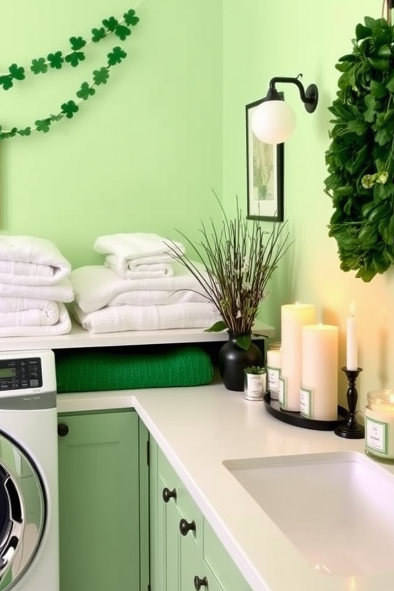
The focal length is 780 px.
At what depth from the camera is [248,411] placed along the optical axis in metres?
2.29

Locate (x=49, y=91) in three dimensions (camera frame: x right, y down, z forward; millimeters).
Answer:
(-572, -793, 3013)

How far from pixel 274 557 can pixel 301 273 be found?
1.30 meters

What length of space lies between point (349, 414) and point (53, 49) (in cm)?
184

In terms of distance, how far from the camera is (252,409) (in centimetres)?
231

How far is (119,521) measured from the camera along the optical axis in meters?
2.52

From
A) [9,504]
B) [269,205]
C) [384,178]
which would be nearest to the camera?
[384,178]

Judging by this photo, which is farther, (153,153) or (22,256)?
(153,153)

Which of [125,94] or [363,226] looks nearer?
[363,226]

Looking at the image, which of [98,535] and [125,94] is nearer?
[98,535]

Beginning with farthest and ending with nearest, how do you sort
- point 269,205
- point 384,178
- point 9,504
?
1. point 269,205
2. point 9,504
3. point 384,178

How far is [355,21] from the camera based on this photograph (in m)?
2.11

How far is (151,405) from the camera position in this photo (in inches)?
93.3

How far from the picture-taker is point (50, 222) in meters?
3.07

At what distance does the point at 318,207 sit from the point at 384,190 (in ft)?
1.84

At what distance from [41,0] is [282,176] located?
1.20 metres

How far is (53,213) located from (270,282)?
90cm

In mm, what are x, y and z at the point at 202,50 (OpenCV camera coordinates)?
(21, -992, 3169)

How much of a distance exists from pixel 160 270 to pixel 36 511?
2.85 feet

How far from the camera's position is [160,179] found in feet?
10.4

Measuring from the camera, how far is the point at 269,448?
1948 mm

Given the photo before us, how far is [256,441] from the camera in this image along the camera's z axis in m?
2.01

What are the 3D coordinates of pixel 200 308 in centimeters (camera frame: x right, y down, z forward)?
(1, 4, 262)
